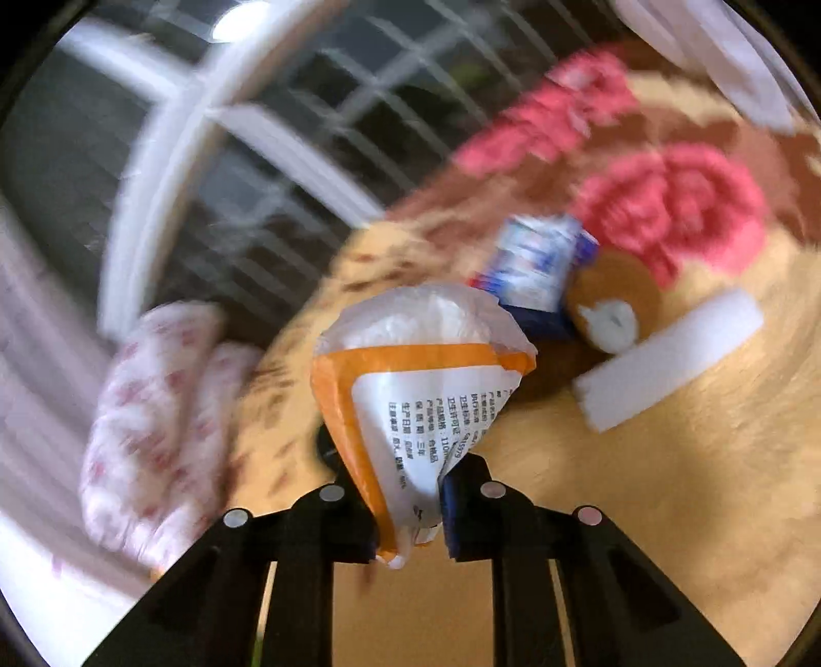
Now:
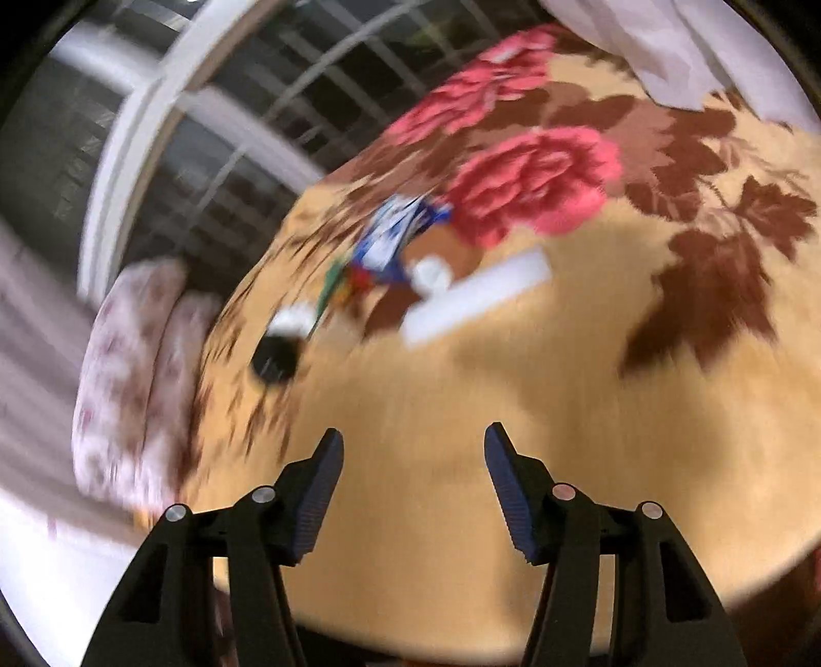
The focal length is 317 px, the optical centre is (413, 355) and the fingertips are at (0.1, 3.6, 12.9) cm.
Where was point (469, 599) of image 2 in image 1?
out of view
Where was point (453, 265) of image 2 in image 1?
[636, 310]
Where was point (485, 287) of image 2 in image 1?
[688, 339]
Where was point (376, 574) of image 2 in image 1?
out of view
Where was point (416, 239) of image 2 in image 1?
[581, 274]
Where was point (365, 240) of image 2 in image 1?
[493, 278]
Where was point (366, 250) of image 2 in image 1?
[503, 291]
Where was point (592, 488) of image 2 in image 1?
out of view
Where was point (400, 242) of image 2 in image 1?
[558, 281]
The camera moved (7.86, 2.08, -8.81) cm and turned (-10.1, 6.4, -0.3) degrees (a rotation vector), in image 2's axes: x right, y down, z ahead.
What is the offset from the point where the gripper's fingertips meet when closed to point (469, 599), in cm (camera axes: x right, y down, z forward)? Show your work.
In image 1: out of view, so can't triangulate
Depth ≈ 12.4 cm
Right of the camera ≈ 2.8 cm
Down from the camera ≈ 12.4 cm
From the fingertips = (right, down, depth) - fingertips = (2.8, 12.4, 12.4) - (0.1, 3.6, 12.9) = (2.7, 8.8, -0.5) cm
Would the fingertips close on that exact spot? no
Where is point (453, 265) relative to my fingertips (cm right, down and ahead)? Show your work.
In image 1: (636, 310)
Lens distortion: too large to triangulate
Depth ≈ 23.1 cm
Right of the camera ≈ 3.0 cm
Down from the camera ≈ -6.8 cm
From the fingertips = (right, down, depth) - fingertips = (3.0, -6.8, 23.1) - (0.1, 3.6, 12.9) = (2.9, -10.4, 10.2) cm
Would the fingertips close on that exact spot? no
